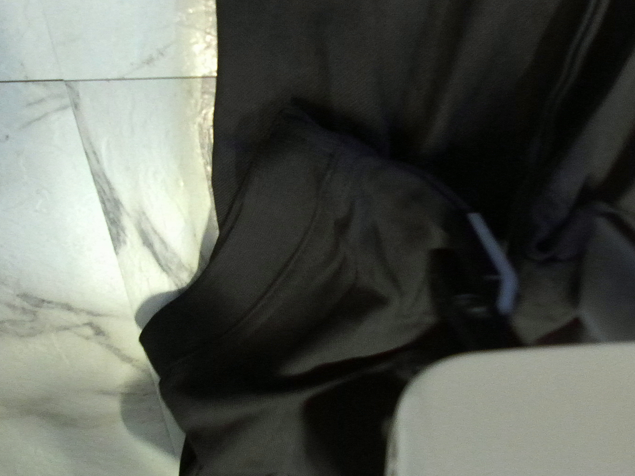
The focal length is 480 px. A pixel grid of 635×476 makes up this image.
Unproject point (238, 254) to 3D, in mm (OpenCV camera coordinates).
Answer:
(-33, 7, 202)

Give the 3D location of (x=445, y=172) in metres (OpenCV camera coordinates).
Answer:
(0.048, -0.024, 0.177)

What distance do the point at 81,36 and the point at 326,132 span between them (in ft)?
0.331

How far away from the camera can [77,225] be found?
0.739ft

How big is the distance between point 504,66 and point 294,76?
0.073 meters

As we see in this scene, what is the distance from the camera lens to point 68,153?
0.684 feet

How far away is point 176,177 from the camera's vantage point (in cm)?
20.6

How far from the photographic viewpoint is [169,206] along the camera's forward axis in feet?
0.699

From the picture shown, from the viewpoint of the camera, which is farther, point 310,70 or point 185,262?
point 185,262

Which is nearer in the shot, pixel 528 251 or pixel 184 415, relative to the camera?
pixel 528 251

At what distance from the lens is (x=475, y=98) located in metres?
0.167

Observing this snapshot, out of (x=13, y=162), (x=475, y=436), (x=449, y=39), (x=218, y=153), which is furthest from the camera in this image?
(x=13, y=162)

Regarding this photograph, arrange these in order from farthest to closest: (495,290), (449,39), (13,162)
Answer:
(13,162) → (449,39) → (495,290)

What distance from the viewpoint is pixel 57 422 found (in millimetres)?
294

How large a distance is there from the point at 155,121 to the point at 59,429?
21.5 centimetres

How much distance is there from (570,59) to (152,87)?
15.2cm

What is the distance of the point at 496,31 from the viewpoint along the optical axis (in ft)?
0.514

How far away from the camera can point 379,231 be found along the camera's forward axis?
0.173 meters

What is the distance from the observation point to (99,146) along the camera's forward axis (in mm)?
205

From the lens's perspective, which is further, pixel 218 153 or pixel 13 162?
pixel 13 162

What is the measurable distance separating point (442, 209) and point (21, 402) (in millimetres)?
278

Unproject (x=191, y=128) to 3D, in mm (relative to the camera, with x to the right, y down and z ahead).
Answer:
(-51, -44, 195)

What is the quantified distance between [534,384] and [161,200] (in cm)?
17.8
